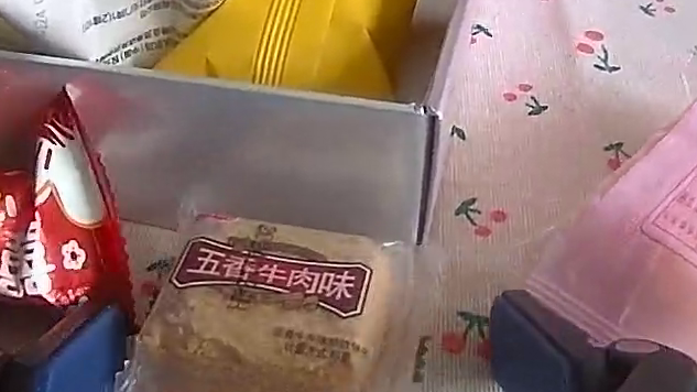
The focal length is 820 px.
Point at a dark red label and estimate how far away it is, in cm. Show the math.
Pixel: (205, 265)
Opposite edges: (178, 258), (366, 293)
Size in the image = sqrt((366 - 178)^2 + (293 - 258)^2) = 191 px
True size ≈ 3.5 cm
Distance from the camera = focal length * true size / size in the image = 820 * 3.5 / 191 = 15.0 cm
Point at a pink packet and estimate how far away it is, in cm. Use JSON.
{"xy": [671, 240], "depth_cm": 14.0}
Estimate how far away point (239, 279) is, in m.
0.146
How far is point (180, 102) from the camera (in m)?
0.157
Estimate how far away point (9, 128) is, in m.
0.174
